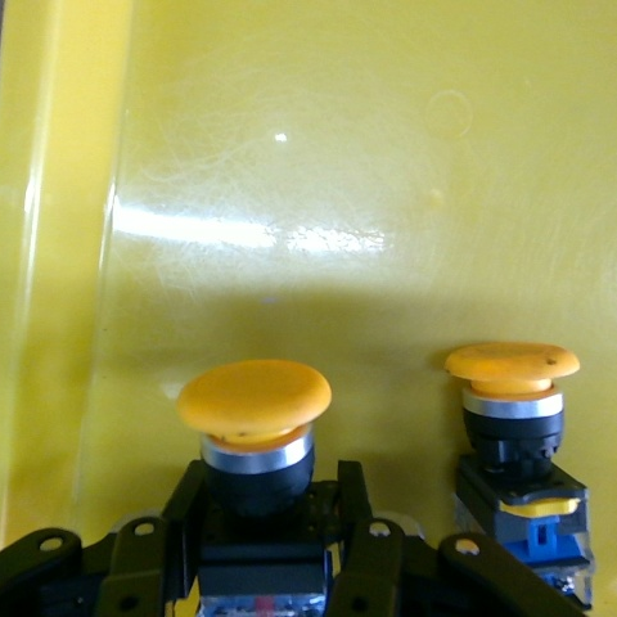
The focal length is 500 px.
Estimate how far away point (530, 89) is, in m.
0.167
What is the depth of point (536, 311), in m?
0.173
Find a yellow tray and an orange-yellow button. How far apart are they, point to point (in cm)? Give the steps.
Yellow tray: pixel (354, 189), depth ≈ 16.7 cm
Orange-yellow button: pixel (251, 401), depth ≈ 12.4 cm
Difference in the image plane ≈ 7.0 cm
Depth difference = 16.7 − 12.4 = 4.3 cm
Distance = √(difference in the image plane² + depth difference²) = √(7.0² + 4.3²) = 8.2 cm
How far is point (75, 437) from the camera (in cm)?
16.2
